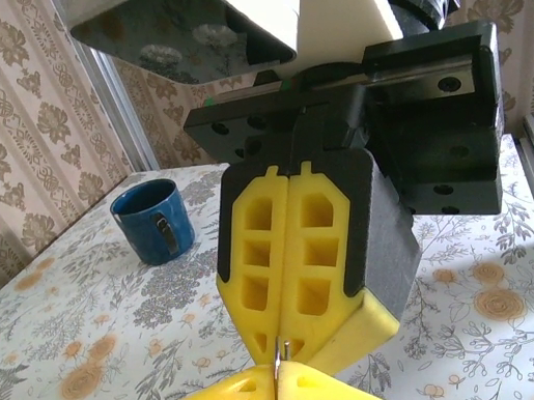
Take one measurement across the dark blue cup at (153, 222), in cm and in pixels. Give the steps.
Real size ≈ 8.2 cm
Endpoints: (126, 236), (184, 207)
Size in the image = √((184 − 126)² + (236 − 207)²) = 65 px
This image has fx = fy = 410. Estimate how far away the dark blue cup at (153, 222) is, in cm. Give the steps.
Depth = focal length × real size / size in the image = 410 × 8.2 / 65 = 51.7 cm
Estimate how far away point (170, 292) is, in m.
0.48
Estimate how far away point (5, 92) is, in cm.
63.0
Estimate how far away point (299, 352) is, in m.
0.11
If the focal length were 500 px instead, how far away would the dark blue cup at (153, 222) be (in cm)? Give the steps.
Depth = focal length × real size / size in the image = 500 × 8.2 / 65 = 63.1 cm
